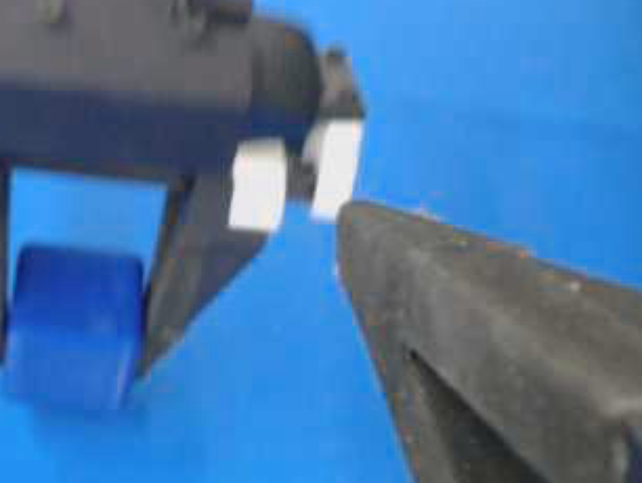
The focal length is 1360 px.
Width of the block please.
1. 15 millimetres
2. 62 millimetres
3. 24 millimetres
4. 38 millimetres
Answer: 4
What's nearer the camera in this picture, the cloth or the block?
1. the block
2. the cloth
Answer: 1
